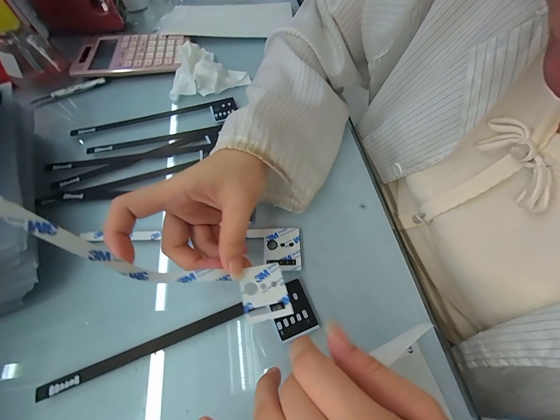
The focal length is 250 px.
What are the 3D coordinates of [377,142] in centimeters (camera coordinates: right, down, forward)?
(11.9, -8.3, 30.6)

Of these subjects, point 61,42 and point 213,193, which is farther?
point 61,42

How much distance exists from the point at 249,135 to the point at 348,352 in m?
0.165

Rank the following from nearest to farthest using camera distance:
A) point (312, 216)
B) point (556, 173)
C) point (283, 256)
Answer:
point (556, 173), point (283, 256), point (312, 216)

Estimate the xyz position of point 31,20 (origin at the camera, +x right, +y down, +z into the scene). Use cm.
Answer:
(-43.3, -33.0, 43.7)

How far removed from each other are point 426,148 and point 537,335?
165 mm

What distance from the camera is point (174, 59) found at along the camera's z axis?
1.289 feet

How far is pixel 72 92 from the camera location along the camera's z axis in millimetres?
383

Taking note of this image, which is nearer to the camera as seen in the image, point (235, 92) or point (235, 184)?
point (235, 184)

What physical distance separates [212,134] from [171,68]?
0.158m

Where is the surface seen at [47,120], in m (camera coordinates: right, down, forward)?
(-0.365, -0.141, 0.395)

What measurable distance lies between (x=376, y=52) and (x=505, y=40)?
133 mm

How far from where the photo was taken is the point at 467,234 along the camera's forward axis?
0.726 feet

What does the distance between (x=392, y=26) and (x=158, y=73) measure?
343mm

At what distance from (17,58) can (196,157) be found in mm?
318

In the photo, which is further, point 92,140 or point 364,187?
point 92,140

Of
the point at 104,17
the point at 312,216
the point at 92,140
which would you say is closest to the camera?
the point at 312,216

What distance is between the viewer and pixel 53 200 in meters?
0.282

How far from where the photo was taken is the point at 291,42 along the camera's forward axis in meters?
0.282

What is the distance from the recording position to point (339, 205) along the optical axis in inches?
11.19

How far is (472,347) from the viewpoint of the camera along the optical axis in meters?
0.229

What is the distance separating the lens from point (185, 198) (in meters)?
0.187

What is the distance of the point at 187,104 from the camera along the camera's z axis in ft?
1.189
